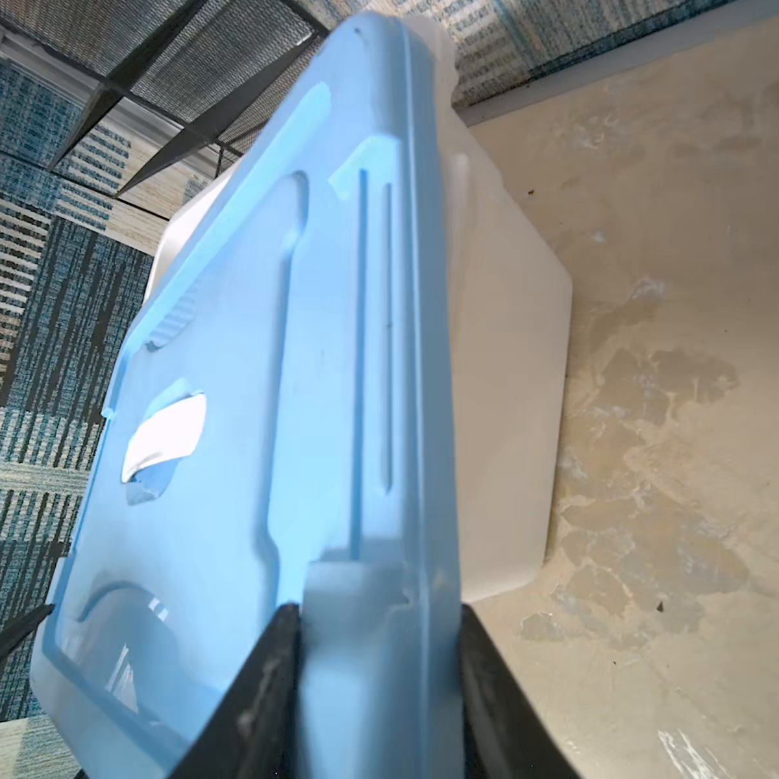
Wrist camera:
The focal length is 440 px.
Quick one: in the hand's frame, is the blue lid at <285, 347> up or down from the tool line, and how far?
It's 3.5cm up.
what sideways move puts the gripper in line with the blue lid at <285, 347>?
I'd say 2.7cm left.
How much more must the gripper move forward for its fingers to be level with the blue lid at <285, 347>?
That'd be 6.7cm.
